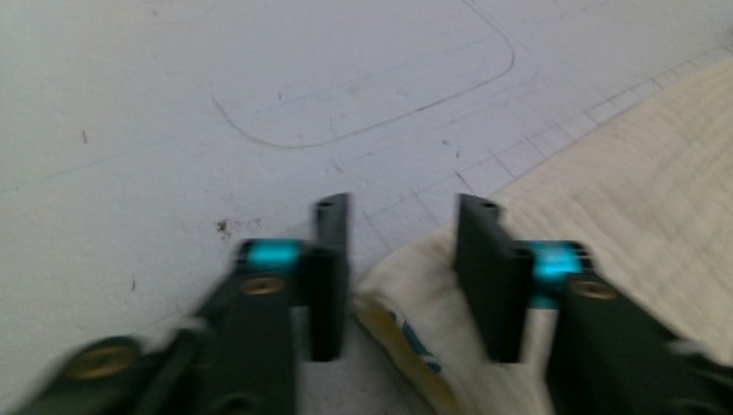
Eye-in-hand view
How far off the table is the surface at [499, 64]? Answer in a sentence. Measured up from the table, the surface at [499, 64] is at 0.0 cm.
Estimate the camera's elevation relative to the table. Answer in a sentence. The lens's height over the table is 10.4 cm.
